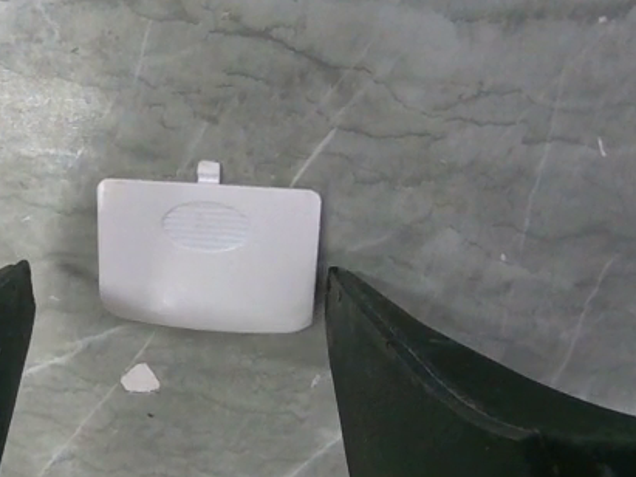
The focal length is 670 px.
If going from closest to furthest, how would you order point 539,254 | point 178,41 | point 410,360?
point 410,360, point 178,41, point 539,254

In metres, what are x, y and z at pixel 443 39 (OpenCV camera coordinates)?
(0.024, -0.039, 0.133)

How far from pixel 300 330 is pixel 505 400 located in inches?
3.26

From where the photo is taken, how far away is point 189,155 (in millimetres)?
143

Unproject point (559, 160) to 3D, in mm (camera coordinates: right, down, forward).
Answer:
(48, -16, 144)

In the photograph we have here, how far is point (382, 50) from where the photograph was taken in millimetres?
134

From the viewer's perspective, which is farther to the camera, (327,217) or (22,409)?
(22,409)

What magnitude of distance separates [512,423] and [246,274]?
0.300 feet

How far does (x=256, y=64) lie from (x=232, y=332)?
2.53 inches

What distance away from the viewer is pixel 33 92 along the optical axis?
5.36 inches

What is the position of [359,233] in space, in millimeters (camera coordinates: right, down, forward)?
(8, -1, 151)

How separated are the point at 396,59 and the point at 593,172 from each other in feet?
0.151

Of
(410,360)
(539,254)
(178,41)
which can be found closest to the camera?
(410,360)

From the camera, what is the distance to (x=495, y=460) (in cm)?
6.7

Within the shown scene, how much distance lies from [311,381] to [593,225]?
7.2 centimetres

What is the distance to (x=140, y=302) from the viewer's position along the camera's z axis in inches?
6.24

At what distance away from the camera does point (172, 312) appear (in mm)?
159

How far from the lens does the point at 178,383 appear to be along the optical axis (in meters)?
0.169

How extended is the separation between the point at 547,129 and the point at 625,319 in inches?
1.90

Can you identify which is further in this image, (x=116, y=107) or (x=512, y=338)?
(x=512, y=338)

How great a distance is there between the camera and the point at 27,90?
136mm

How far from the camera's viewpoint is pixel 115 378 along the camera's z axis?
168mm

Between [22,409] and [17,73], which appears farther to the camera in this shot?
[22,409]
